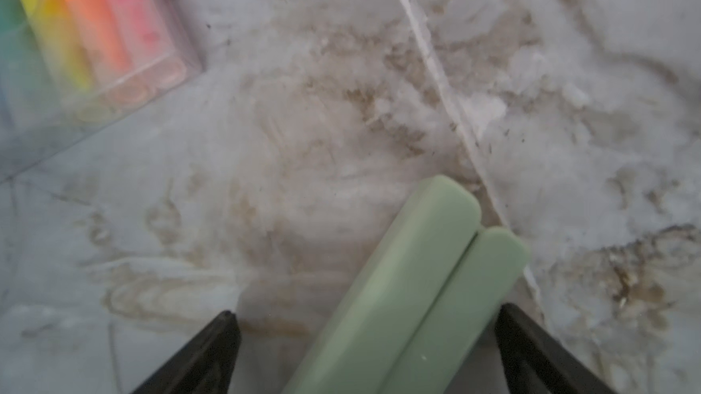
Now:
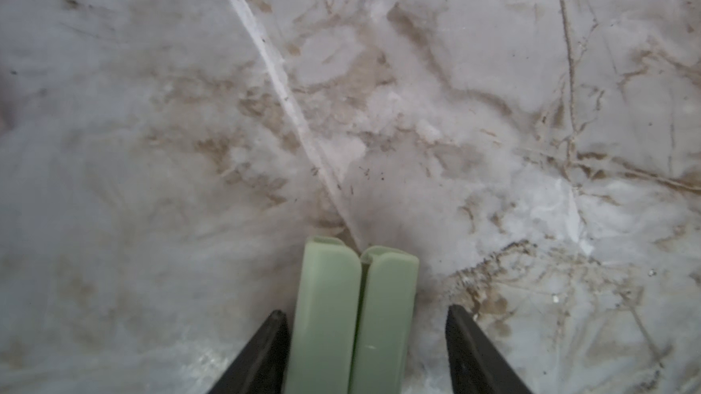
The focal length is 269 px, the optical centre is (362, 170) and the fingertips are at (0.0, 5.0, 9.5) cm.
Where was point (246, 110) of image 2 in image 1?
[391, 64]
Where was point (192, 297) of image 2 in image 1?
[335, 231]
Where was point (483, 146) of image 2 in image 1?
[640, 115]
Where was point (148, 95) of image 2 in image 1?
[307, 48]
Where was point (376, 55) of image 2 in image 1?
[521, 15]
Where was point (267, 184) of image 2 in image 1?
[406, 135]
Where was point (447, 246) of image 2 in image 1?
[593, 219]
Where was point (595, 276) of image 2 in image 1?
out of view
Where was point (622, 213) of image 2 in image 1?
out of view
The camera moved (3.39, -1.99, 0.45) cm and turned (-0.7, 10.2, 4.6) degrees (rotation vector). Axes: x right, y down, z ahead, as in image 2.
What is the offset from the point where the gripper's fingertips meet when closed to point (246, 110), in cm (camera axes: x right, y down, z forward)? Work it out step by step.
Same point in image 1: (391, 64)
Lens distortion: small
Corrected for the turn = (391, 64) rotated by (0.7, -10.2, -4.6) degrees = (334, 60)
Parallax in x = 334 - 246 = 88 px
Pixels from centre = 334 - 362 = -28 px
Depth = (focal length * move right - pixels from centre * move ahead) / parallax = (269 * 3.39 - (-28) * 0.45) / 88 = (911.91 - (-12.6)) / 88 = 924.51 / 88 = 10.5 cm
Right of the camera = (x - centre x) * depth / focal length = (246 - 362) * 10.5 / 269 = -4.5 cm
Down from the camera = (y - centre y) * depth / focal length = (110 - 170) * 10.5 / 269 = -2.3 cm
Offset = (right, down, depth) - fingertips = (-4.5, -2.3, 10.5) - (0.0, 5.0, 9.5) = (-4.5, -7.3, 1.0) cm
Between the fingers? no
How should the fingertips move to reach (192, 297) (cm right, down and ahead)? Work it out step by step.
Same point in image 1: (335, 231)
Lens distortion: small
Corrected for the turn = (335, 231) rotated by (0.7, -10.2, -4.6) degrees = (291, 233)
Parallax in x = 291 - 192 = 99 px
Pixels from centre = 291 - 362 = -71 px
Depth = (focal length * move right - pixels from centre * move ahead) / parallax = (269 * 3.39 - (-71) * 0.45) / 99 = (911.91 - (-31.95)) / 99 = 943.86 / 99 = 9.5 cm
Right of the camera ~ -6.0 cm
Down from the camera ~ 4.2 cm
Offset = (right, down, depth) - fingertips = (-6.0, 4.2, 9.5) - (0.0, 5.0, 9.5) = (-6.0, -0.8, 0.0) cm
Between the fingers? no
